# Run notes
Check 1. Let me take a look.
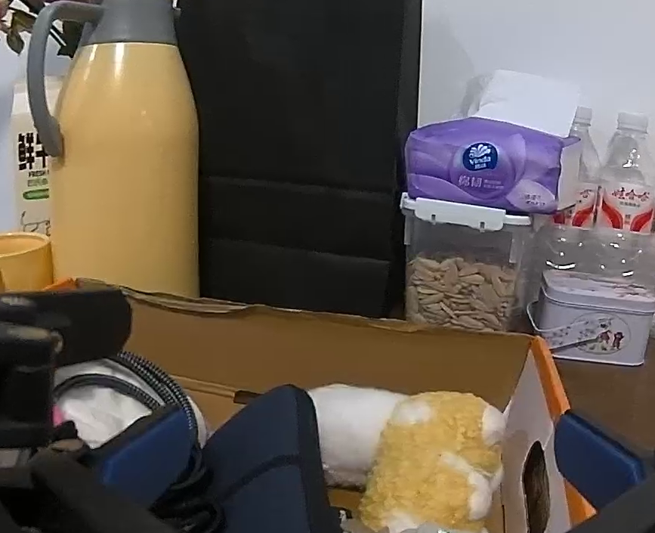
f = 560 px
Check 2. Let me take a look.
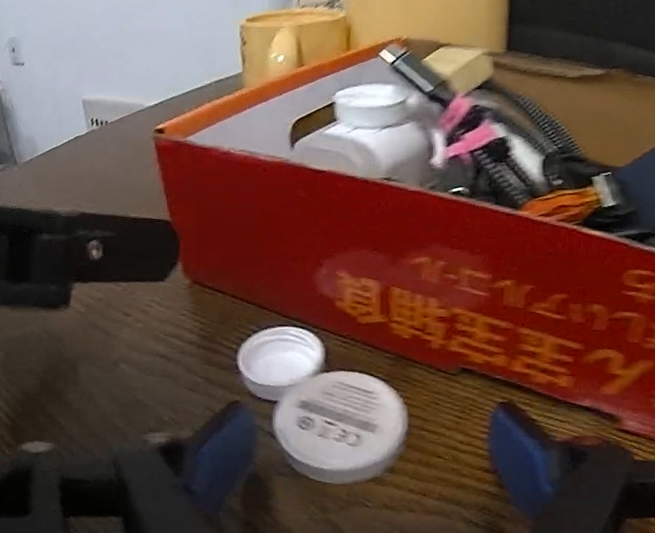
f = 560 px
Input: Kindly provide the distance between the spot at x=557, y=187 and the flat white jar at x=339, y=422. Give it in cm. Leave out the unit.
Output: 12.2
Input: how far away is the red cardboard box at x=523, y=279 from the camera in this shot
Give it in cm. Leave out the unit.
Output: 15.1
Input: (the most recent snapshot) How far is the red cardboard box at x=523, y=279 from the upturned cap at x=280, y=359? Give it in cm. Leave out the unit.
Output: 8.8
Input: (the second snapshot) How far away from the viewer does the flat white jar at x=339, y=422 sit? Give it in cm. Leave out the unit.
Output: 16.5
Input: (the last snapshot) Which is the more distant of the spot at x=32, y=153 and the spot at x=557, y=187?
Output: spot at x=32, y=153
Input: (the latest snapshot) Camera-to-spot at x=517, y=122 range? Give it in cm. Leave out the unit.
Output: 25.2
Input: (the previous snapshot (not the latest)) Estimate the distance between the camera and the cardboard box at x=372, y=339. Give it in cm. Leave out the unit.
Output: 34.0
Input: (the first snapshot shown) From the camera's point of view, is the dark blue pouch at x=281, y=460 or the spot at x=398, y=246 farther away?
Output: spot at x=398, y=246
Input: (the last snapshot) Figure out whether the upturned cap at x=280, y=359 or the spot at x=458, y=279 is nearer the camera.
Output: spot at x=458, y=279
